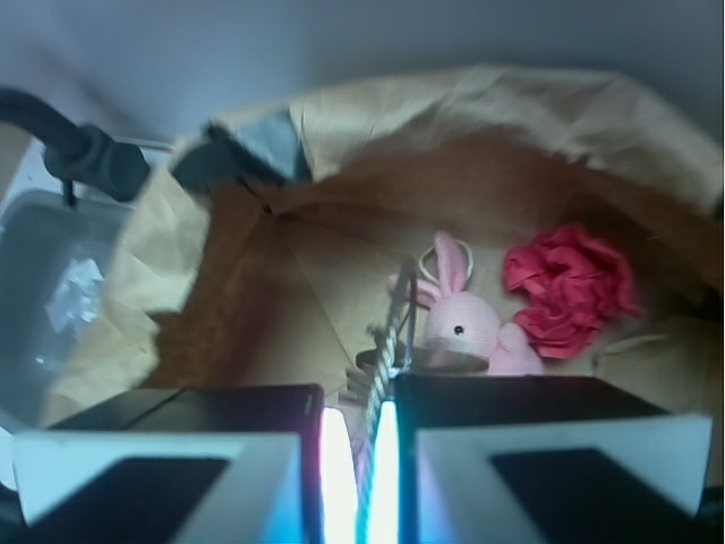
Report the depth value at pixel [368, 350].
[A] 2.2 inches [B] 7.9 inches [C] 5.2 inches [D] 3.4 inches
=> [B] 7.9 inches
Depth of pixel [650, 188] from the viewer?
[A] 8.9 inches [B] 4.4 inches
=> [B] 4.4 inches
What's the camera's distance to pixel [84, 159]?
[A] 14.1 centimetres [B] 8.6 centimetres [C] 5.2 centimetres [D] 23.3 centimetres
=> [D] 23.3 centimetres
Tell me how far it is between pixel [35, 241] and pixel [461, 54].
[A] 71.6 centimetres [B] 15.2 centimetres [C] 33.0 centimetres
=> [C] 33.0 centimetres
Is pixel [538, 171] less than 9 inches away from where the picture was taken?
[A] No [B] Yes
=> [B] Yes
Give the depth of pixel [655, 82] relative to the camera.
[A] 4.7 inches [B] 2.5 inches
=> [A] 4.7 inches
